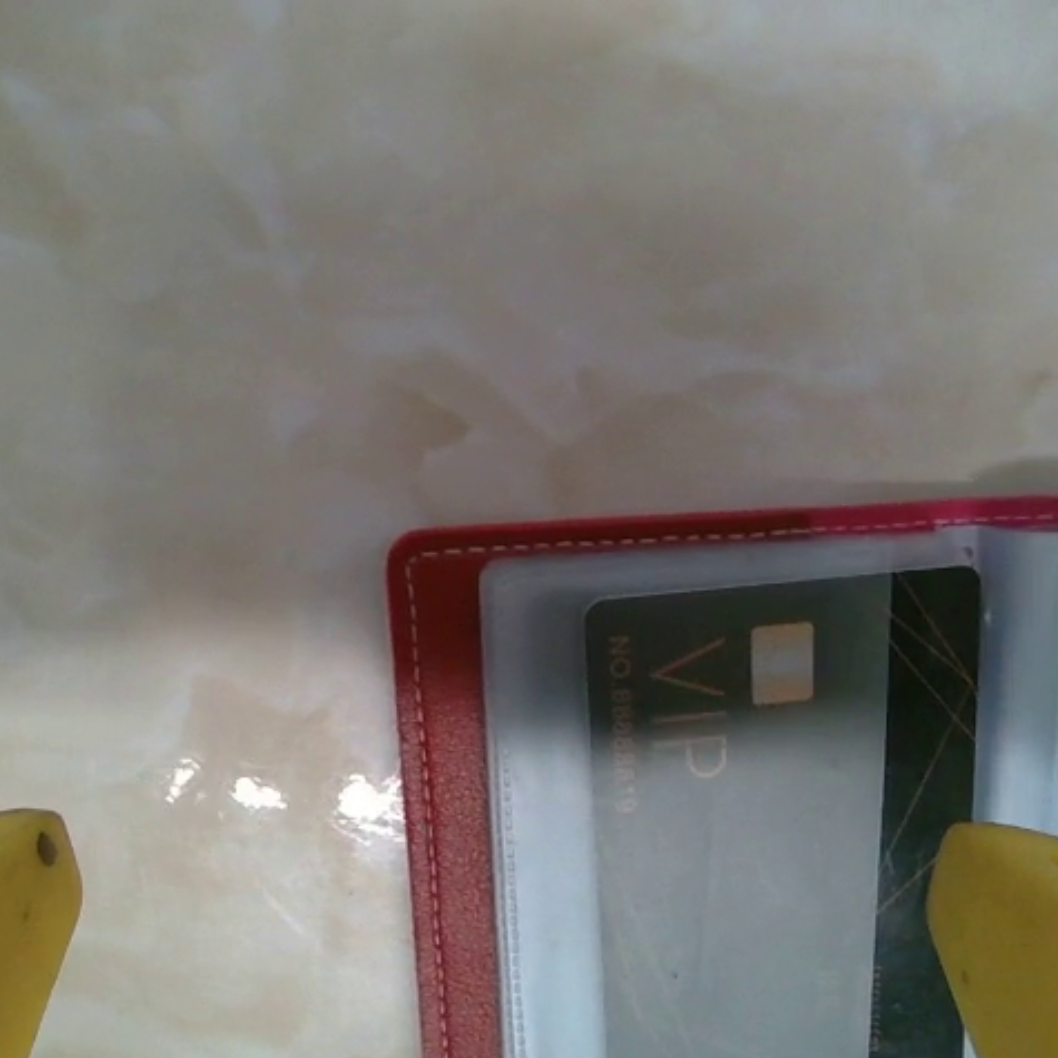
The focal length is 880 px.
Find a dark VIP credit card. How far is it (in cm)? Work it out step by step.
Location: (782, 729)
Opposite edges: (595, 818), (967, 818)
Apparent size = 967 − 595 = 372 px
Real size ≈ 5.3 cm
Distance from the camera = focal length × real size / apparent size = 880 × 5.3 / 372 = 12.5 cm
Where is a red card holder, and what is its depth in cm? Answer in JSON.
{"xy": [435, 566], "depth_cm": 12.4}
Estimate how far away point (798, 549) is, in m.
0.12
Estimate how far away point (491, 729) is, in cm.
12.8
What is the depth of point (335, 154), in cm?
11.3
